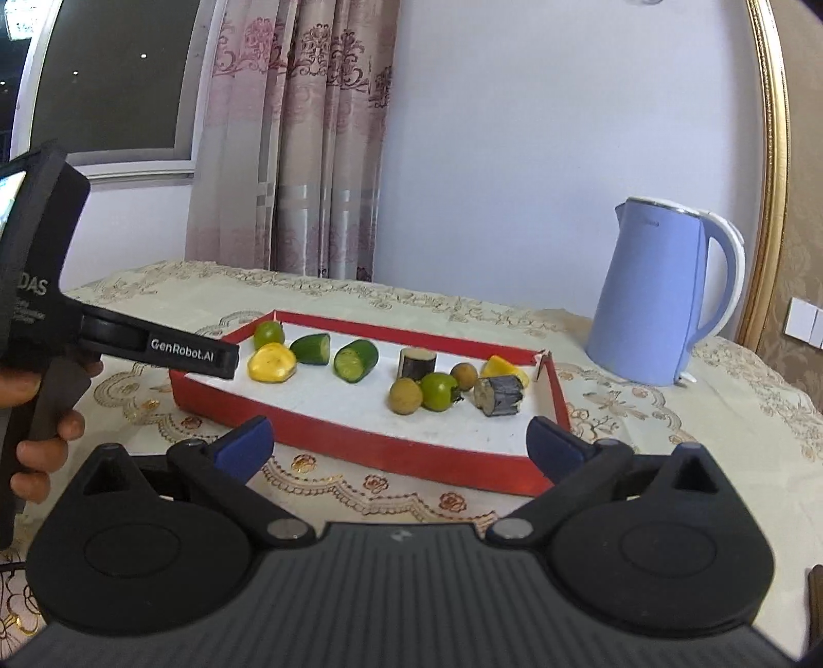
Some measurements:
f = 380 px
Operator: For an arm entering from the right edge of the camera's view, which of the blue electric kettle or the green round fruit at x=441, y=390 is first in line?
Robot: the blue electric kettle
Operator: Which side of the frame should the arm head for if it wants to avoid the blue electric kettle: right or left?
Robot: left
